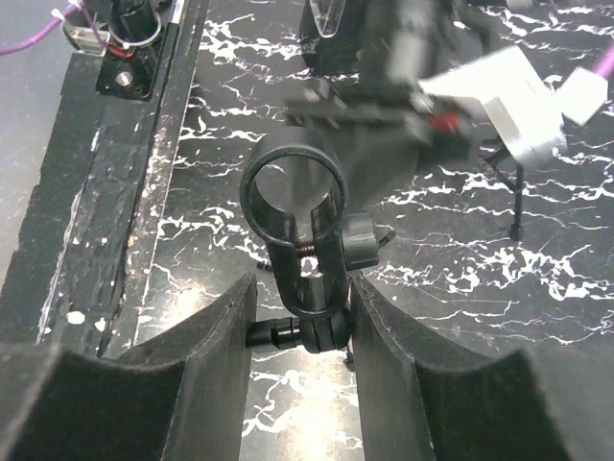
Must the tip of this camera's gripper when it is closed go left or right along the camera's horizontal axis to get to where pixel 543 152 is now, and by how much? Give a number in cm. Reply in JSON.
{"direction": "right", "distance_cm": 12.4}

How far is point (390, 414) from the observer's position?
83 millimetres

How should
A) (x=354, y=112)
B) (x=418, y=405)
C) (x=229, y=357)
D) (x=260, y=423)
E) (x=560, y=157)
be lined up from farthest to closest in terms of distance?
(x=560, y=157)
(x=260, y=423)
(x=354, y=112)
(x=229, y=357)
(x=418, y=405)

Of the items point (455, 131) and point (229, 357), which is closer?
point (229, 357)

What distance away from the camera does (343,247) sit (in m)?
0.122

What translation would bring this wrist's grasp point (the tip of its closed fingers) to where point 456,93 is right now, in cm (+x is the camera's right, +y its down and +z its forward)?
(8.7, -10.1, 6.6)

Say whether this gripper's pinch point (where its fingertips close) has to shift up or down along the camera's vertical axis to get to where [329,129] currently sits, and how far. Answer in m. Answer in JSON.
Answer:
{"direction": "up", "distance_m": 0.088}

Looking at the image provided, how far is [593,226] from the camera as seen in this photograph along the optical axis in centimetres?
49.4

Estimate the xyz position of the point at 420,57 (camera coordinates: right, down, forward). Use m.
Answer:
(0.071, -0.112, 0.236)

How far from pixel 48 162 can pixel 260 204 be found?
464 millimetres

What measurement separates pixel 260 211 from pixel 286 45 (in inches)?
19.07

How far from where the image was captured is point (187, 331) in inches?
3.72

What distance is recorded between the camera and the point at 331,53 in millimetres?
486

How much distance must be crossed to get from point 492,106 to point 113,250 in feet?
1.364

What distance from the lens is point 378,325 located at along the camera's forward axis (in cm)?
9.9

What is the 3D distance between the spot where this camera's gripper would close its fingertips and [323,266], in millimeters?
30

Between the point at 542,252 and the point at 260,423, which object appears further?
the point at 542,252

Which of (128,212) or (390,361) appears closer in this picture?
(390,361)

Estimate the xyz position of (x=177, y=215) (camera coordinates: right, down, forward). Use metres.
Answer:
(-0.157, -0.023, 0.453)

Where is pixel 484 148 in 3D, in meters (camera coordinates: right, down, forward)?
(0.240, -0.117, 0.508)

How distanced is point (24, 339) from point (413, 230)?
18.18 inches

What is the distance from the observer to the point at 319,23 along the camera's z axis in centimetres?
45.8

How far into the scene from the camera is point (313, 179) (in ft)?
0.863

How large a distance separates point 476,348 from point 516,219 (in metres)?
0.439

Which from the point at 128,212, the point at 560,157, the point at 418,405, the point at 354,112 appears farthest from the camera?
the point at 560,157

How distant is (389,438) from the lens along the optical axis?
0.086 meters

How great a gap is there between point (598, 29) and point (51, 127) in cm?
80.1
